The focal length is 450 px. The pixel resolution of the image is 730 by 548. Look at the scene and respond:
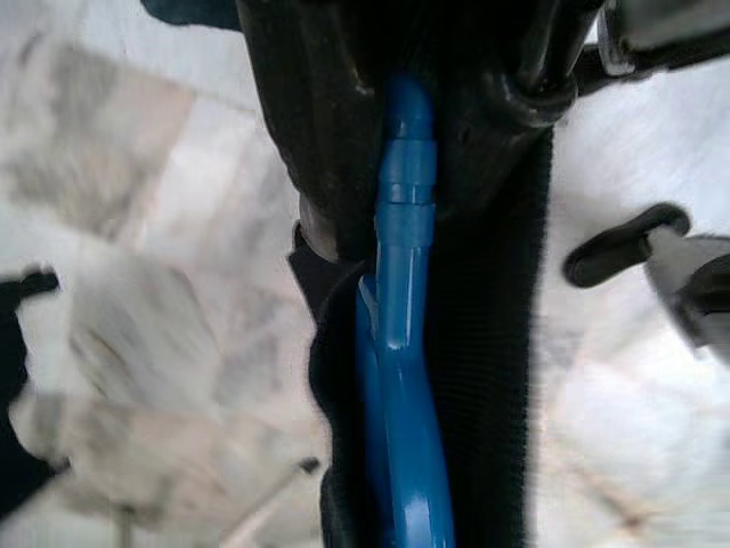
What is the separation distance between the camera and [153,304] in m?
0.864

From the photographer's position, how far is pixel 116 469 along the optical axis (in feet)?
3.185

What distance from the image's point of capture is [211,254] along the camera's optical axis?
821mm

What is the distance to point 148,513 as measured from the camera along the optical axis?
38.88 inches

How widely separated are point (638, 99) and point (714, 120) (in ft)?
0.354

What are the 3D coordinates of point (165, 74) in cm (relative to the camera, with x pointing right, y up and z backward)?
(-31.7, 33.5, -73.0)

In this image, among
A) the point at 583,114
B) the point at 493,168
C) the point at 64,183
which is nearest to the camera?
the point at 493,168

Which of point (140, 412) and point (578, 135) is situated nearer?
point (578, 135)

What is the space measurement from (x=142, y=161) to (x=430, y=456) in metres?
0.851

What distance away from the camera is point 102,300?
0.877 m

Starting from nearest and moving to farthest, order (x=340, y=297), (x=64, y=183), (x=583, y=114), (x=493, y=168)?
(x=493, y=168) < (x=340, y=297) < (x=583, y=114) < (x=64, y=183)

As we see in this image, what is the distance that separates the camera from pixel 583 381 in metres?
0.761

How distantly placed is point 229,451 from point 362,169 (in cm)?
96.0

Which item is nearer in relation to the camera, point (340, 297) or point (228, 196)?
point (340, 297)

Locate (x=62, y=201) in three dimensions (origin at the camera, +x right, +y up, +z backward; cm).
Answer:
(-55.2, 14.8, -83.2)

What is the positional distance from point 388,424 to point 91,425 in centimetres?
108.4

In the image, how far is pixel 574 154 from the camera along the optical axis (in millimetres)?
664

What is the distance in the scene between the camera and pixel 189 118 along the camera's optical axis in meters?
0.750

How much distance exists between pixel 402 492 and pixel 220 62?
2.570 ft

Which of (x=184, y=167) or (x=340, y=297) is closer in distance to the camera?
(x=340, y=297)

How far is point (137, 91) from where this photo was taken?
74.5cm

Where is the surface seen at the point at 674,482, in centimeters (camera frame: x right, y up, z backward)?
(54.8, -35.1, -78.4)

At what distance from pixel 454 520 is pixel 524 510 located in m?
0.012
